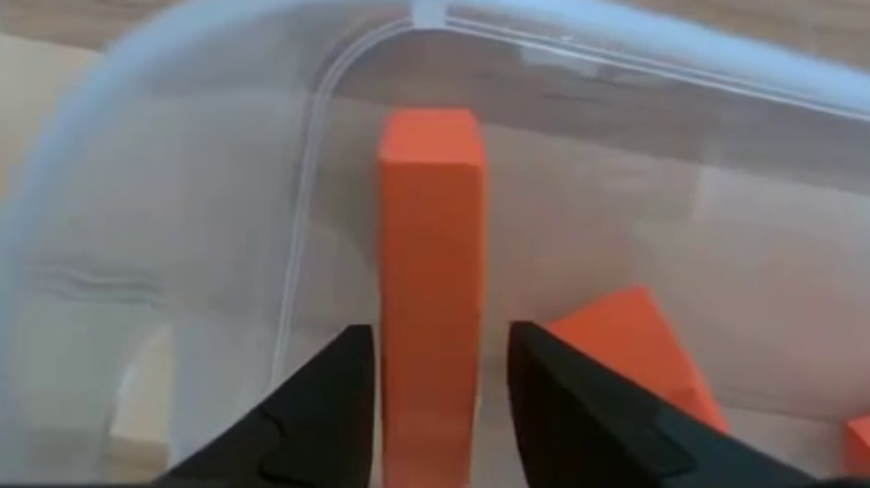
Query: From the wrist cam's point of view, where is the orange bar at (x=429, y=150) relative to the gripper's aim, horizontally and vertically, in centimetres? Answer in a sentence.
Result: The alignment correction needed for the orange bar at (x=429, y=150) in the gripper's frame is 0.5 centimeters left and 3.5 centimeters up.
